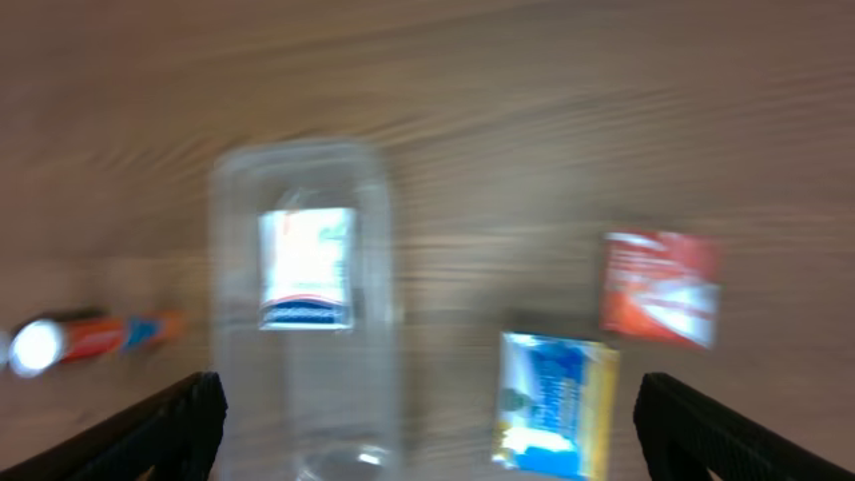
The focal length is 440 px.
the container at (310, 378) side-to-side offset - Left 11.3 centimetres.
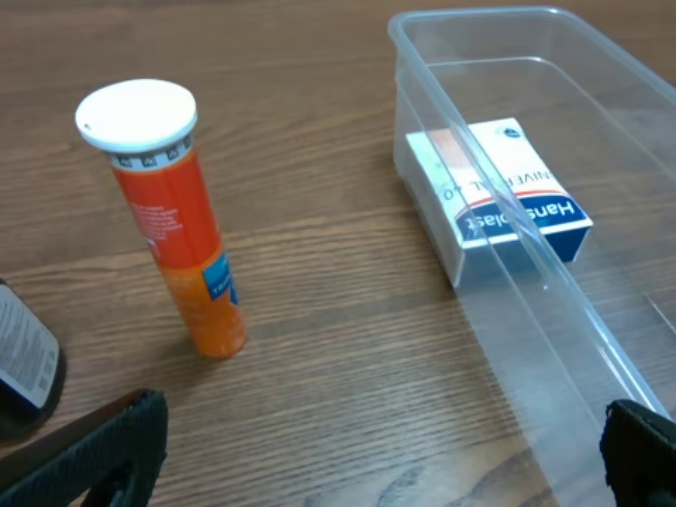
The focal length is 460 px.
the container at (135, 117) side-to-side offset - Left 7.2 centimetres.
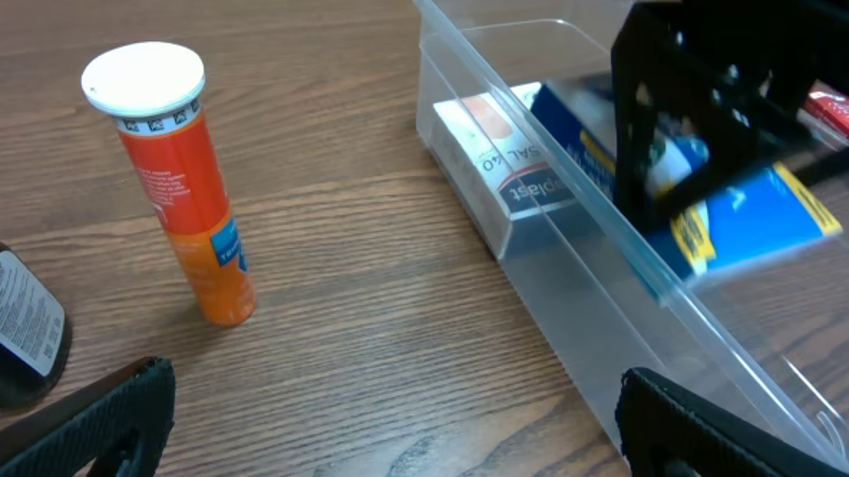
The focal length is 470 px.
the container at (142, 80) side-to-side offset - Left 7.2 centimetres.
